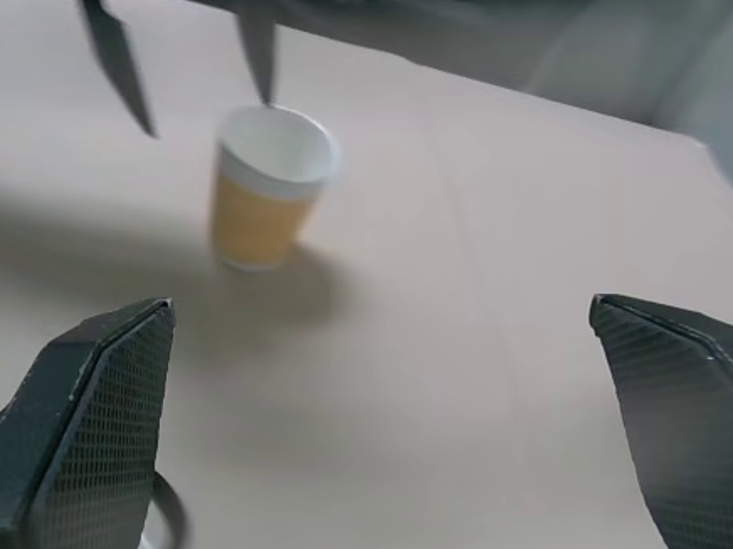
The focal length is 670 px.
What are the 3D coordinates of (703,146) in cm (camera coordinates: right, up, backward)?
(42.5, 16.2, -85.8)

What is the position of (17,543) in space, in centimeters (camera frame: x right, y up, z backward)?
(-3.1, -2.4, -5.6)

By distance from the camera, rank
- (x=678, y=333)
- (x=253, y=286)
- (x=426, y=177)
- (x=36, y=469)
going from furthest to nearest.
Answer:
(x=426, y=177), (x=253, y=286), (x=678, y=333), (x=36, y=469)

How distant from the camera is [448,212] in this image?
0.516 m

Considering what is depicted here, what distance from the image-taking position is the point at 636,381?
9.3 cm

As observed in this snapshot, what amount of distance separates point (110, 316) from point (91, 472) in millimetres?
33

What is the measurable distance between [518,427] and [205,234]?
0.222 m

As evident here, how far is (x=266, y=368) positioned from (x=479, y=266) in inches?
7.53

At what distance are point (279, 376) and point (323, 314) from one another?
2.20 inches

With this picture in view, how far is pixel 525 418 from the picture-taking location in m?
0.401

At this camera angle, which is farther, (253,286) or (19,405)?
(253,286)

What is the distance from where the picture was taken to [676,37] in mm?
991

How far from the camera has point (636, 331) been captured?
0.307ft

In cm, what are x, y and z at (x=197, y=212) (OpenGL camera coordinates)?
(-10.9, 4.0, -42.1)

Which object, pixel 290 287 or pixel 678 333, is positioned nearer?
pixel 678 333

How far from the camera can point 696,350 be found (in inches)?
3.14

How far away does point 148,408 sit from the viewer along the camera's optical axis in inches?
3.46

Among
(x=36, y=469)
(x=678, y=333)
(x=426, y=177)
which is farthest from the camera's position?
(x=426, y=177)

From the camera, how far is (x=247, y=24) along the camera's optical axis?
294 mm

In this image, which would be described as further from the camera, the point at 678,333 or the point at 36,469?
the point at 678,333

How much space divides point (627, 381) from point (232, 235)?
1.035ft

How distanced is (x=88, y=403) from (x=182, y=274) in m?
0.327

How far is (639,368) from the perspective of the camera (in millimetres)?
92
